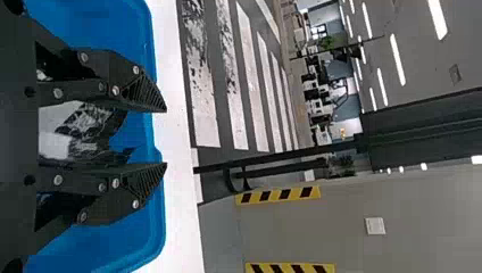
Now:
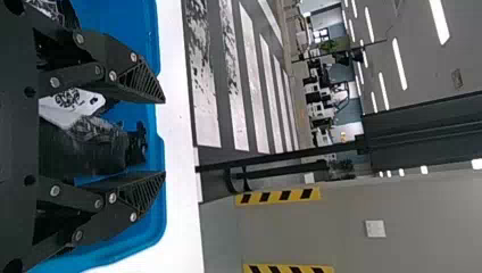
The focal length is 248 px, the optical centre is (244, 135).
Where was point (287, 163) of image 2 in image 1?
[286, 162]
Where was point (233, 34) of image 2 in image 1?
[230, 33]
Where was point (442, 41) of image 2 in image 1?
[440, 36]
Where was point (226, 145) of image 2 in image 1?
[226, 144]
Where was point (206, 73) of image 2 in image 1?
[204, 73]
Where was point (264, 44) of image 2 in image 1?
[261, 43]
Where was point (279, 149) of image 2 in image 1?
[278, 148]
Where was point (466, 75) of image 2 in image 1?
[464, 70]
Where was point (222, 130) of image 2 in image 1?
[221, 130]
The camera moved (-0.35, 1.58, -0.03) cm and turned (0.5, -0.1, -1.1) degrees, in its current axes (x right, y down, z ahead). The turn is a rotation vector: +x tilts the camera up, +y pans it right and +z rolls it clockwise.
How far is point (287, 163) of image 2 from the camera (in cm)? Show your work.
In image 1: (286, 162)
Lens distortion: small
Without the rotation = (286, 162) rotated by (-0.5, 0.1, 1.1) degrees = (286, 165)
Disparity in y = 165 - 163 = 2 px, too small to triangulate
Depth by eye ≈ 489.9 cm
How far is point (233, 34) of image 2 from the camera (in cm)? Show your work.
In image 1: (230, 33)
Lens distortion: small
Without the rotation = (230, 33) rotated by (-0.5, 0.1, 1.1) degrees = (232, 35)
Disparity in x = 232 - 233 = -1 px, too small to triangulate
Depth by eye ≈ 314.8 cm
